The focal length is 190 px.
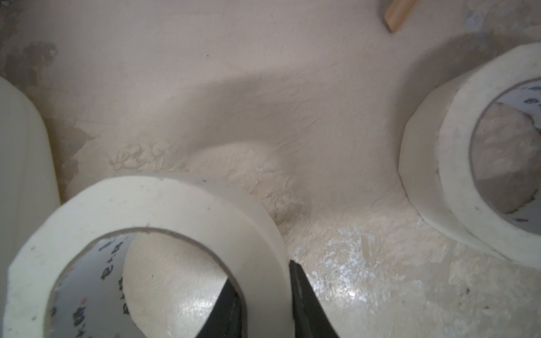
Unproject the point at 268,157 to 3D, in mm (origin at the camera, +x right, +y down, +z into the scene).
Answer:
(1, -7, 155)

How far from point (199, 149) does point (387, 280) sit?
177 millimetres

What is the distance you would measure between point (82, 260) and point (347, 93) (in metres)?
0.184

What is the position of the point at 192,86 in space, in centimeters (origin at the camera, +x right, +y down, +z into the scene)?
(-6.4, -6.5, 16.4)

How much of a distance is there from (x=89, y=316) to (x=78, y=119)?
16.5cm

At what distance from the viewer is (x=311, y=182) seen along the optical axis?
15.1 cm

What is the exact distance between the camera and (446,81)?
0.140 m

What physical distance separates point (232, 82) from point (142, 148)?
97mm

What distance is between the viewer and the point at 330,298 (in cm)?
14.9

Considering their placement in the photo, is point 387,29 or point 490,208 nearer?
point 490,208

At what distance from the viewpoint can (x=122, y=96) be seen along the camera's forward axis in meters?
0.171

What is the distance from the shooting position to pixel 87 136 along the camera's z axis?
0.174 metres

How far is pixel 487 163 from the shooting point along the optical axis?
0.449ft

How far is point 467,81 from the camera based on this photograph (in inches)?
4.33

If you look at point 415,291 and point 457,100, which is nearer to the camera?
point 457,100

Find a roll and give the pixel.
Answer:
(163, 210)

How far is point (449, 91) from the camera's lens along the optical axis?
0.118 meters

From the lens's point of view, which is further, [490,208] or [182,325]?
[182,325]
